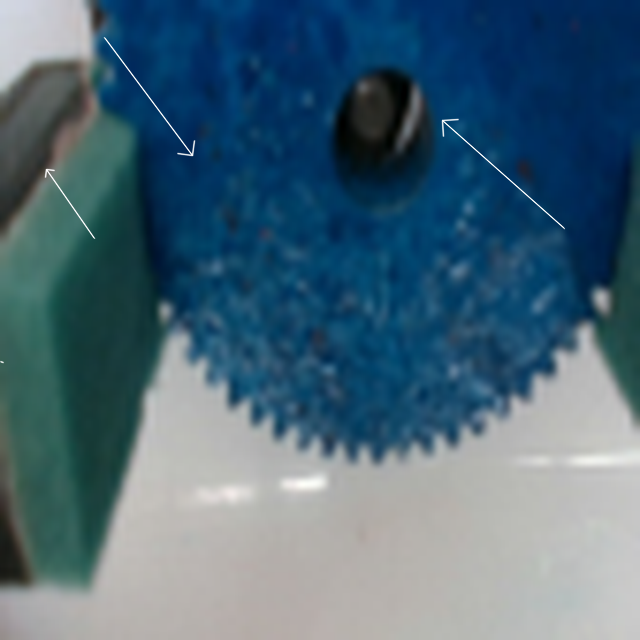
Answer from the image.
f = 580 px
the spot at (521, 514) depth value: 31 cm
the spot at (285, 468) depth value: 31 cm
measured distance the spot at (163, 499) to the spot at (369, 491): 12 cm
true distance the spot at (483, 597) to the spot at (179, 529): 18 cm
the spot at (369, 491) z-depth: 31 cm
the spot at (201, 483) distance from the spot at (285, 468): 5 cm
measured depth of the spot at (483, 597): 31 cm
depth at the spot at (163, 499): 31 cm
